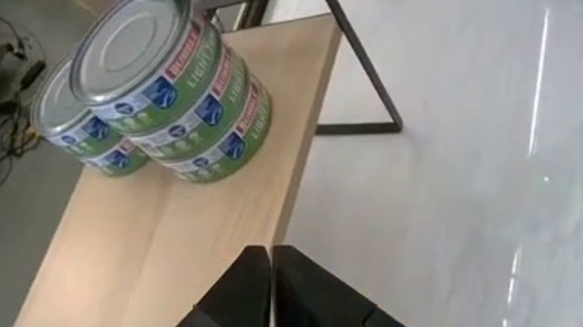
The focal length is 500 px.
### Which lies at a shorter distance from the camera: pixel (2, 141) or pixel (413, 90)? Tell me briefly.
I'd say pixel (413, 90).

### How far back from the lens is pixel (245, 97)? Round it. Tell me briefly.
Maybe 29 cm.

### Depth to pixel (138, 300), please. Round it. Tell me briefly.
About 30 cm.

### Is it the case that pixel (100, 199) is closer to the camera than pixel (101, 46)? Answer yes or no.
No

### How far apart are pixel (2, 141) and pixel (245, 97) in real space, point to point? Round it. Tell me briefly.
Straight line: 291 cm.

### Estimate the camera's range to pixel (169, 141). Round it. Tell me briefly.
27 cm or so.

